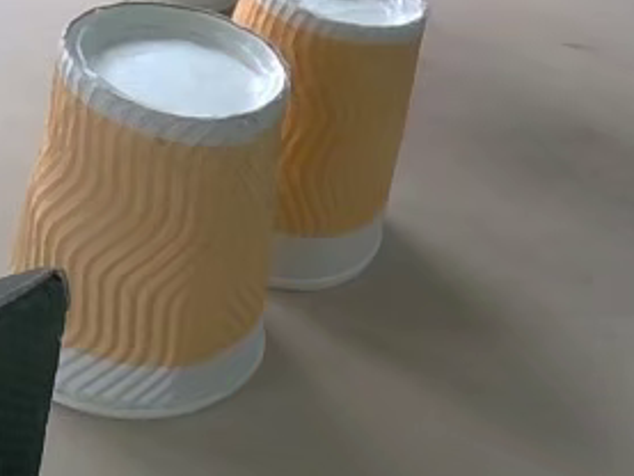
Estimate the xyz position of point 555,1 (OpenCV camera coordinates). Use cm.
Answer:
(13.6, -13.6, 52.5)

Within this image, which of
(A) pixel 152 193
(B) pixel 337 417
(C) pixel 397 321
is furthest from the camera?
(C) pixel 397 321

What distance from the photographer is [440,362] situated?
0.264 m

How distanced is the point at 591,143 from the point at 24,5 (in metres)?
0.247

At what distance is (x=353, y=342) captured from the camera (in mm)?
263

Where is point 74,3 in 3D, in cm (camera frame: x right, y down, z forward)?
(-10.3, -10.0, 38.5)

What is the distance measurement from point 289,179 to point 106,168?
7.7 centimetres

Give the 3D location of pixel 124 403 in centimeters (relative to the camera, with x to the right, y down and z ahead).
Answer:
(-4.7, 4.0, 22.1)

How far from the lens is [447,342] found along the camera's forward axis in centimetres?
27.3

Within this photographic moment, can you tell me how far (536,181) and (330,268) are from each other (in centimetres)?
11.8

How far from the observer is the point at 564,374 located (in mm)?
273

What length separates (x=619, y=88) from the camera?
1.476 ft

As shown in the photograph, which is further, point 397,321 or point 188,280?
point 397,321

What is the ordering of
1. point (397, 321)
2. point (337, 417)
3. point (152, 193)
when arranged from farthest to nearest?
point (397, 321)
point (337, 417)
point (152, 193)

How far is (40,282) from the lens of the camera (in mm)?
93

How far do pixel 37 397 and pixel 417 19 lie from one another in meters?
0.189

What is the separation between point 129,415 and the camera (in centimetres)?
22.1

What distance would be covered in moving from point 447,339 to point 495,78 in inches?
7.45

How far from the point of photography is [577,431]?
0.836 ft

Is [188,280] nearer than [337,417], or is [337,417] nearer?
[188,280]

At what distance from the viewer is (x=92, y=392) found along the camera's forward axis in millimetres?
220

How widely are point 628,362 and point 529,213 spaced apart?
0.075 meters
